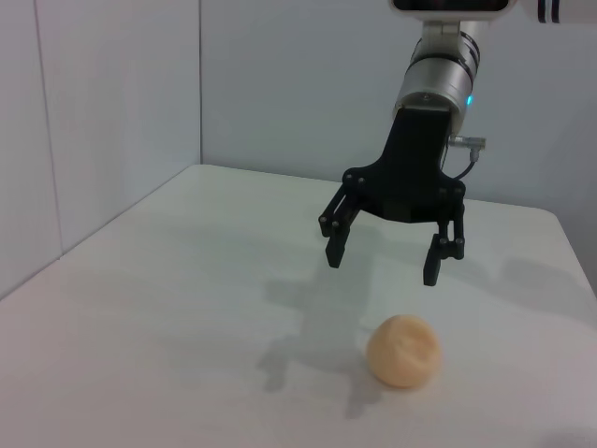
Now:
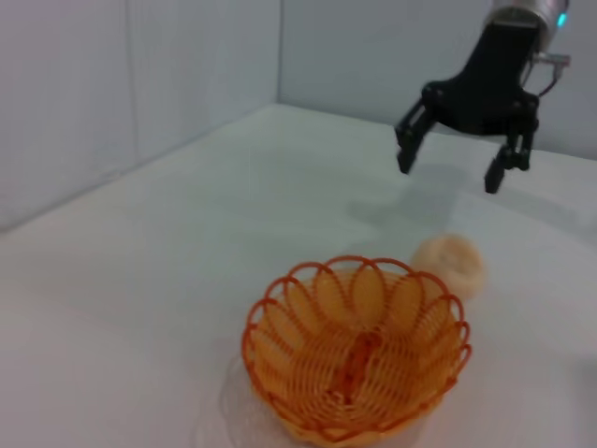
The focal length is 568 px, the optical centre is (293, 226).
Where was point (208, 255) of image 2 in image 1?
[155, 359]
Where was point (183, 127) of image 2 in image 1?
[108, 205]
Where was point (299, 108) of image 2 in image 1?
[223, 167]
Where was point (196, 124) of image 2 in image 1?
[120, 199]
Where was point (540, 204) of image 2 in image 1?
[469, 258]
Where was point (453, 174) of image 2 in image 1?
[384, 232]
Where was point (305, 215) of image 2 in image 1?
[249, 296]
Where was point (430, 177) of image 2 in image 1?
[364, 237]
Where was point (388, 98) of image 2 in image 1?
[312, 154]
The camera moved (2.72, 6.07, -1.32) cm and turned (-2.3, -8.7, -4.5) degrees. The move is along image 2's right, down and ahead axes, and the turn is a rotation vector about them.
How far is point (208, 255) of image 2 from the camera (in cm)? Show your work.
In image 1: (155, 359)
Lens distortion: small
Without the rotation = (155, 359) rotated by (2.3, 8.7, 4.5) degrees = (236, 325)
Shift in y = 325 - 255 = 70 px
Pixels from centre = 325 - 226 = 99 px
Depth = (focal length * move down - pixels from centre * move ahead) / shift = (568 * 6.07 - 99 * (-1.32)) / 70 = (3447.76 - (-130.68)) / 70 = 3578.44 / 70 = 51.1 cm
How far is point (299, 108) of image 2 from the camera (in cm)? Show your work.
In image 1: (223, 167)
Lens distortion: small
Without the rotation = (223, 167) rotated by (2.3, 8.7, 4.5) degrees = (315, 142)
Shift in y = 142 - 108 = 34 px
Pixels from centre = 142 - 226 = -84 px
Depth = (focal length * move down - pixels from centre * move ahead) / shift = (568 * 6.07 - (-84) * (-1.32)) / 34 = (3447.76 - 110.88) / 34 = 3336.88 / 34 = 98.1 cm
